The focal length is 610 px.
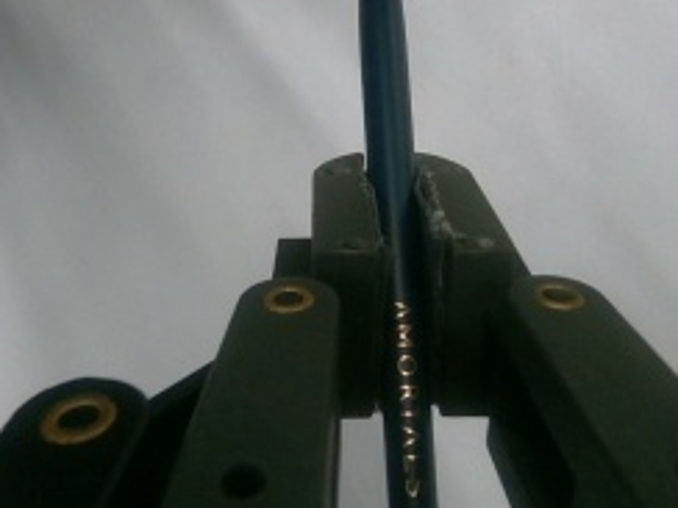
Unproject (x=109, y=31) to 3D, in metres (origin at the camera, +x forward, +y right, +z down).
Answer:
(0.233, -0.090, -0.088)

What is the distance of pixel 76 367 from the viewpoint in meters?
0.185

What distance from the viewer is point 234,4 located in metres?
0.227

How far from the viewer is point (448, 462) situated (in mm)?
159

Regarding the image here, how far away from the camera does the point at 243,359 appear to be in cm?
6.6

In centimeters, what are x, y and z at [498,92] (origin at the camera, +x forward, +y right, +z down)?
(19.4, 5.2, -5.3)

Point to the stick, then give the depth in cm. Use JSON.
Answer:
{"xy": [387, 112], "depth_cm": 10.2}

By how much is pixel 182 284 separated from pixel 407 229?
11.3 cm

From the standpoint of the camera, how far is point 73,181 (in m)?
0.211

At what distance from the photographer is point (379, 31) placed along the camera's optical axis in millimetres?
105

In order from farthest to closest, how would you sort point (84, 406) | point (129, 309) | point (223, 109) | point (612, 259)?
point (223, 109) > point (129, 309) > point (612, 259) > point (84, 406)

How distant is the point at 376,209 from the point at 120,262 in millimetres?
129

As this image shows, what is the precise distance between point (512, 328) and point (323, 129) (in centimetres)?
13.9

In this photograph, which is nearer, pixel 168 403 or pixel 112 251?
pixel 168 403

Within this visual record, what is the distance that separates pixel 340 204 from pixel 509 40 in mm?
138

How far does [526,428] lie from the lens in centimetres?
7.0

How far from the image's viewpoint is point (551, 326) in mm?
70
